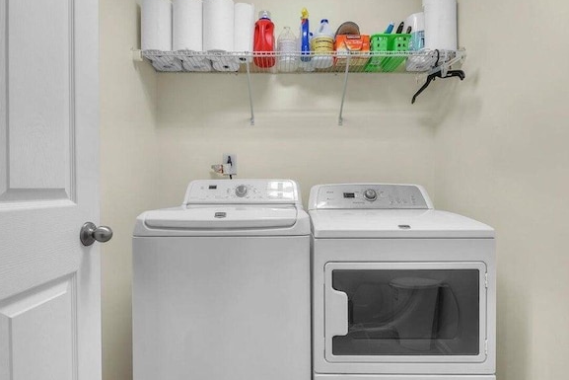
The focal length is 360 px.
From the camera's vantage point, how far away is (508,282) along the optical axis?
1.58 m

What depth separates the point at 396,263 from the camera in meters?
1.38

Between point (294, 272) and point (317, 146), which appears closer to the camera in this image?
point (294, 272)

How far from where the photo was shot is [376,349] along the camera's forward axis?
1.40 metres

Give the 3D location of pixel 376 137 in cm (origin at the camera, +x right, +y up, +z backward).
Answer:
(59, 33, -229)

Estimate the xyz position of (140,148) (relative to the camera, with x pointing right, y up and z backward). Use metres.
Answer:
(-0.81, 0.23, -2.02)

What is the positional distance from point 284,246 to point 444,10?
5.18 feet

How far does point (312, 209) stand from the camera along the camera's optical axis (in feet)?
6.36

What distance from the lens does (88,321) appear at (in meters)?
0.98

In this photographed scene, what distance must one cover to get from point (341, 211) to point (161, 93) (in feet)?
4.52

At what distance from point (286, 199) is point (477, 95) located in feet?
3.66

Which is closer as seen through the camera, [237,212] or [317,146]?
[237,212]

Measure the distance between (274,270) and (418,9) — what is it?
76.0 inches

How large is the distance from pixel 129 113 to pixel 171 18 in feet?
1.95

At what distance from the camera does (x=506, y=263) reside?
1.60 metres

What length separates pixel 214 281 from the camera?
1.40 meters

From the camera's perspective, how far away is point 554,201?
130 cm

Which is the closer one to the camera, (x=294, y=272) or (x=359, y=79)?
(x=294, y=272)

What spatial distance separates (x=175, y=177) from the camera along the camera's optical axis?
7.56 ft

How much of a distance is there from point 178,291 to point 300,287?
0.48 meters

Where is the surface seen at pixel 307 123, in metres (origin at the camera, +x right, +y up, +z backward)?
(0.15, 0.42, -2.29)
